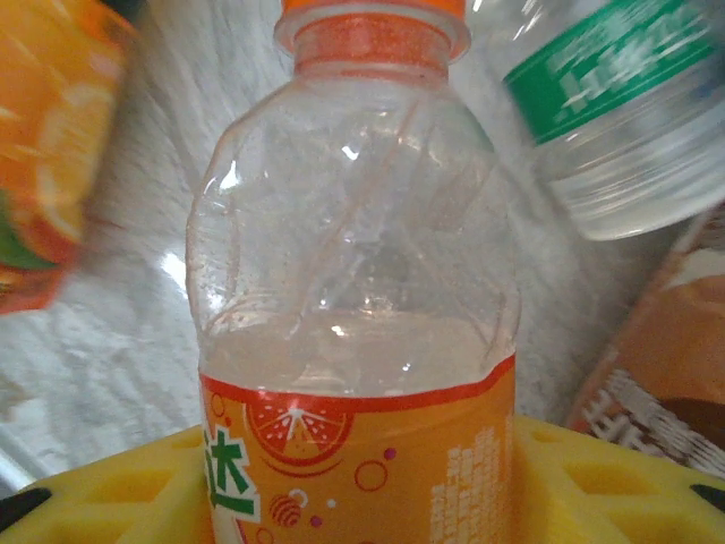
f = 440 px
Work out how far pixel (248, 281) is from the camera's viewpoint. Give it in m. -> 0.069 m.
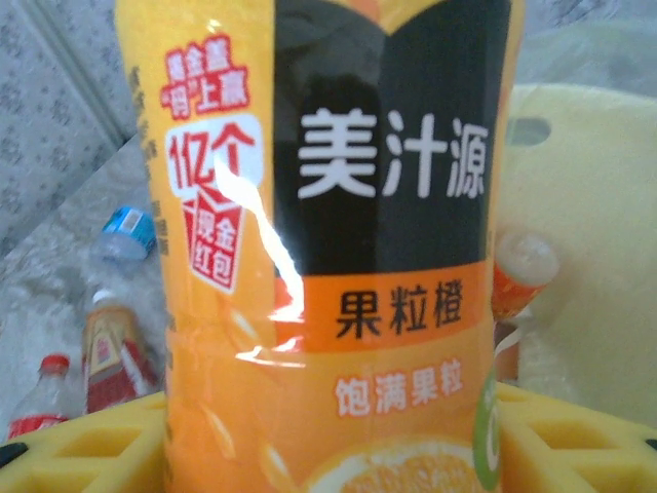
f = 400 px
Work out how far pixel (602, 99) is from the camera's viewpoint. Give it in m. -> 0.286 m.
